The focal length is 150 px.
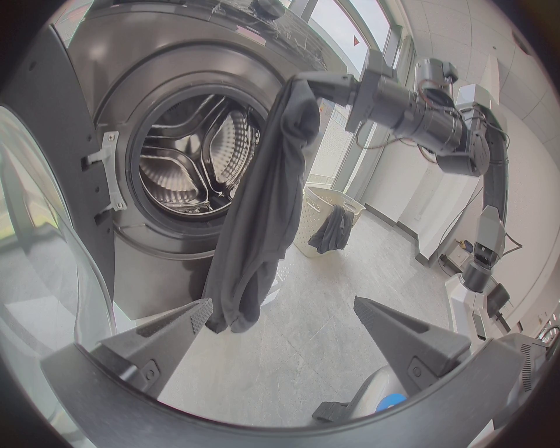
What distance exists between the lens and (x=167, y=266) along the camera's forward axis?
0.992ft

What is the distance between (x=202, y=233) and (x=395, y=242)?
204.7 centimetres

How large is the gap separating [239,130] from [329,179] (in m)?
1.646

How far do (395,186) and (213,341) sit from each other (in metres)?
2.558

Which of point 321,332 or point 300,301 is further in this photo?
point 300,301

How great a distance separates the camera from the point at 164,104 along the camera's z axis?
14.9 centimetres

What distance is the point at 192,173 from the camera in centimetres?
49.2

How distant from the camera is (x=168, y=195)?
46.6 cm

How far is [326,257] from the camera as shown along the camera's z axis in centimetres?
92.6

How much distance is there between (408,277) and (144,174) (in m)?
1.773

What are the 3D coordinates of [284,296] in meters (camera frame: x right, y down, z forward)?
(0.022, 0.309, 0.613)

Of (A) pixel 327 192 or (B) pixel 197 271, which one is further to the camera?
(A) pixel 327 192

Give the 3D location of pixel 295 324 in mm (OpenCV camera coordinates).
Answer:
(62, 386, 514)

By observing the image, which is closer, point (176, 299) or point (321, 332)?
point (176, 299)

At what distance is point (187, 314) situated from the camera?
2.67 inches

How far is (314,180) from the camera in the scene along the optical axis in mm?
1711

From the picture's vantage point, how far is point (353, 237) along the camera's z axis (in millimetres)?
1287
